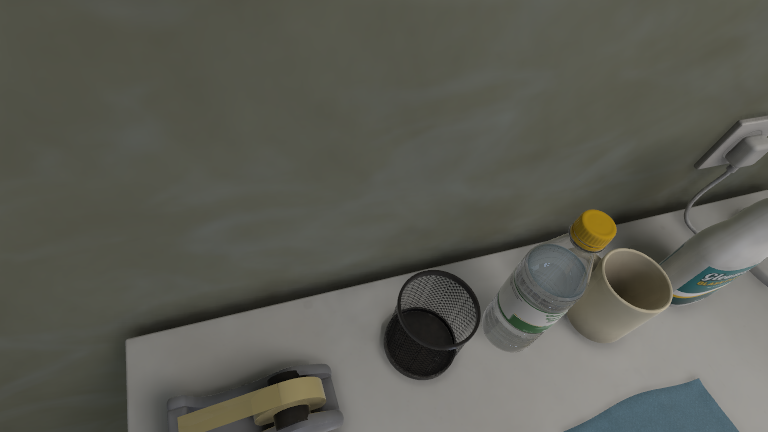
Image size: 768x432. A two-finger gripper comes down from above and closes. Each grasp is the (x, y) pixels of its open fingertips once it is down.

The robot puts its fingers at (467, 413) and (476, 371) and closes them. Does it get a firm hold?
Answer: No

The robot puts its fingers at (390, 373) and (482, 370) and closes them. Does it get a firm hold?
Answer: No

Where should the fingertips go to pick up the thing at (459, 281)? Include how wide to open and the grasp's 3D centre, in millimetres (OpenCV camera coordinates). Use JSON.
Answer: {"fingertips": [[393, 298], [471, 343]], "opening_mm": 90, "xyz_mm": [49, 106, 469]}

